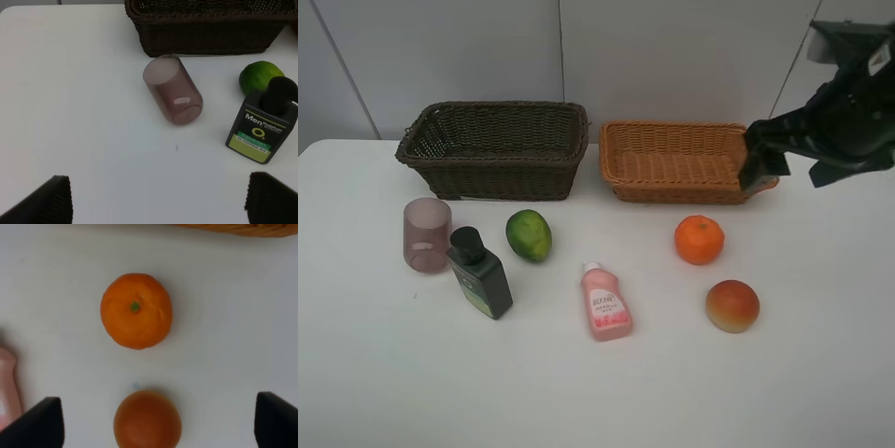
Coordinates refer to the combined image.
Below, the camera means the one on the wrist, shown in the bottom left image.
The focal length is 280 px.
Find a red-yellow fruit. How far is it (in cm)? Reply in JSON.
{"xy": [147, 419], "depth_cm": 25.8}
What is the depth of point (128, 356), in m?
0.32
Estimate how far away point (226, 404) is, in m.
0.31
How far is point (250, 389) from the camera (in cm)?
30.6
